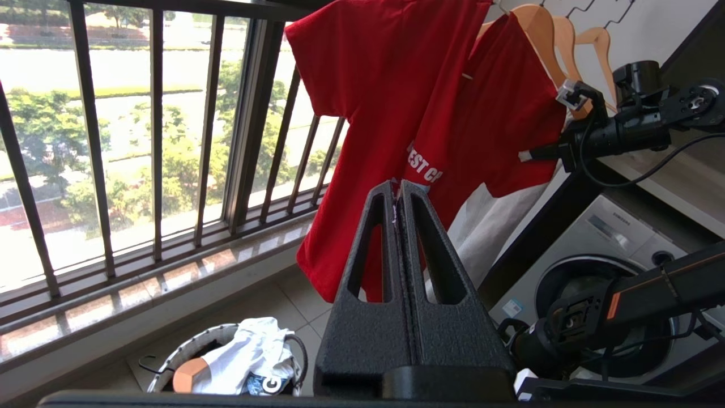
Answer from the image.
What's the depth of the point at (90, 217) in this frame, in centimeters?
89.2 cm
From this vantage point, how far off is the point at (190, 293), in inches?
45.5 in
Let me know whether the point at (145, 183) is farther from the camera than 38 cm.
yes
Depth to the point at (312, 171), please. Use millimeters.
1450 mm
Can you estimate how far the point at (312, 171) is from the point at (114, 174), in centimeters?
70.2 cm
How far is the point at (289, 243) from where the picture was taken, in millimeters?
1396 mm
